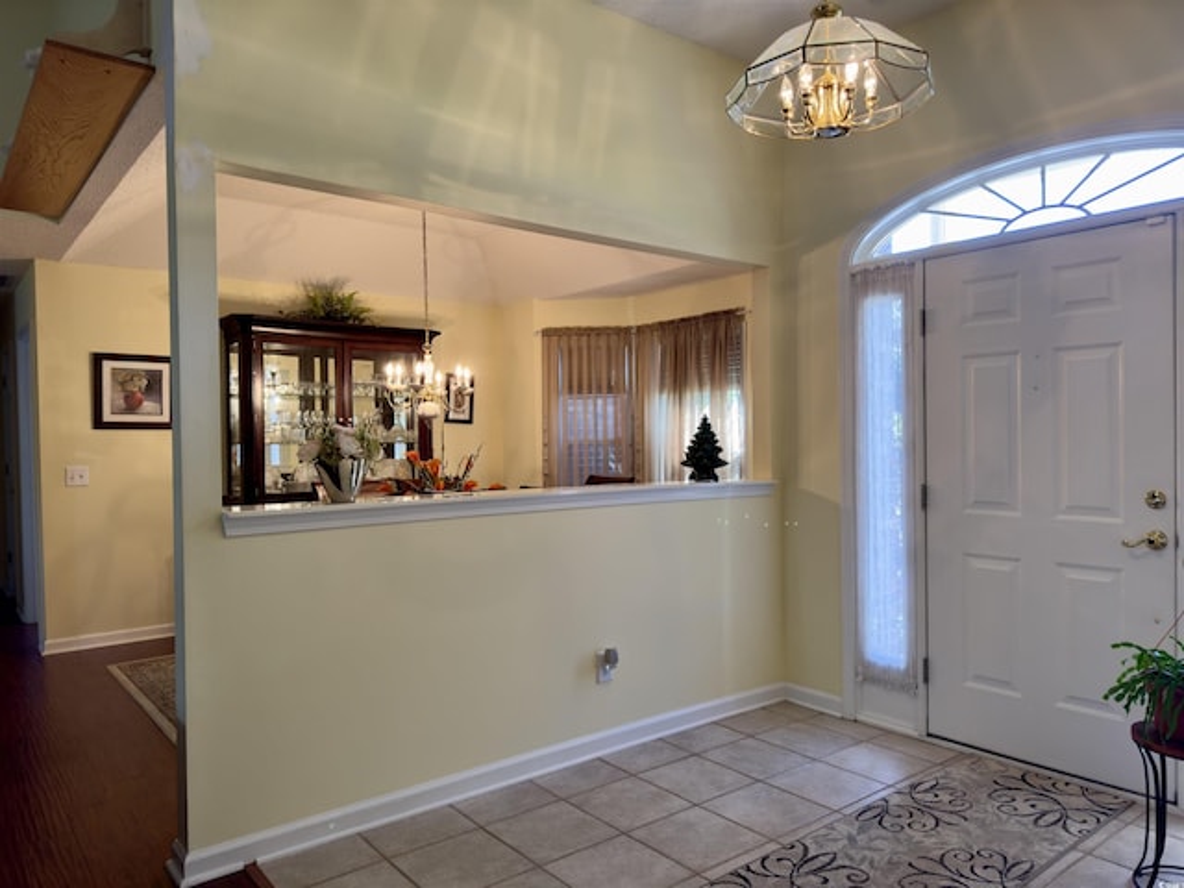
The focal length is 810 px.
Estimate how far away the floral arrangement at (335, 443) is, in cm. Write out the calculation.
Edge pixels: (299, 445), (383, 445)
Actual size ≈ 30.3 cm
Apparent size = 383 - 299 = 84 px
Depth = focal length · actual size / apparent size = 810 · 30.3 / 84 = 292.2 cm
